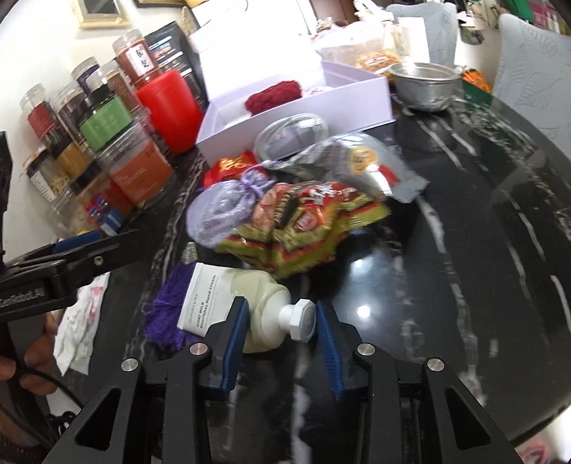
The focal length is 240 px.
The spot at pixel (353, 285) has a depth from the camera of 0.136 metres.
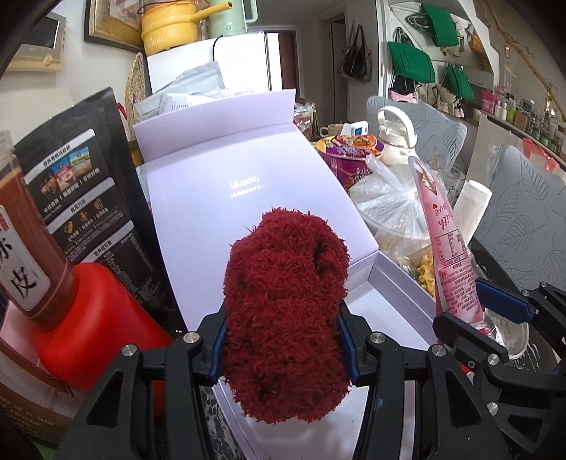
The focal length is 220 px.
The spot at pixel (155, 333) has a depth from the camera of 0.147 metres.
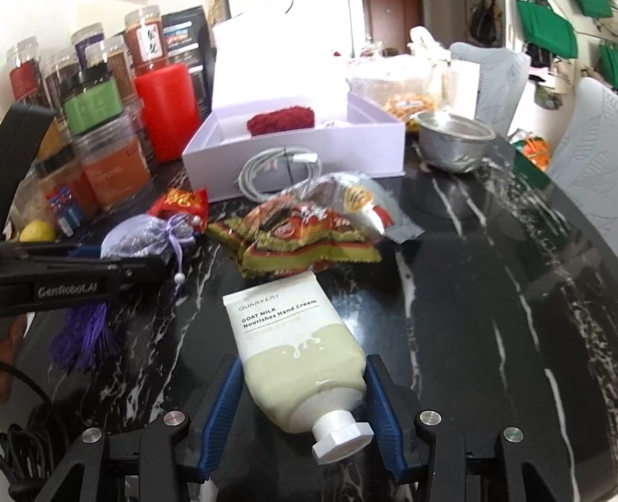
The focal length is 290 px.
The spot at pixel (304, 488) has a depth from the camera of 0.095 metres.
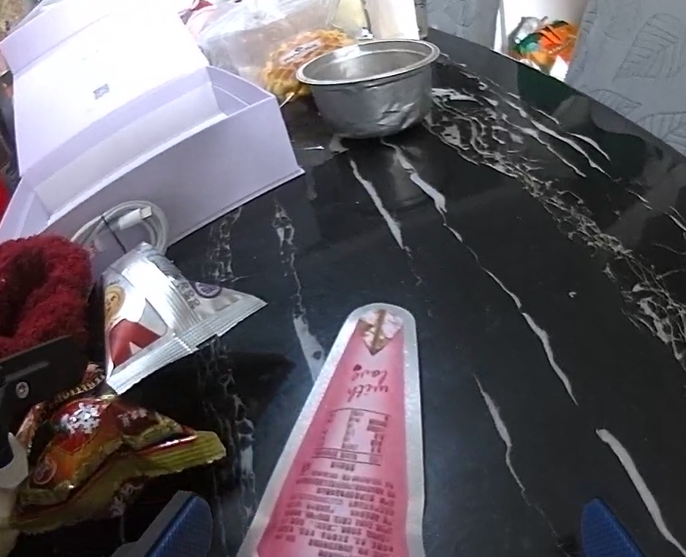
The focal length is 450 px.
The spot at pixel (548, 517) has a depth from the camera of 0.111 metres.
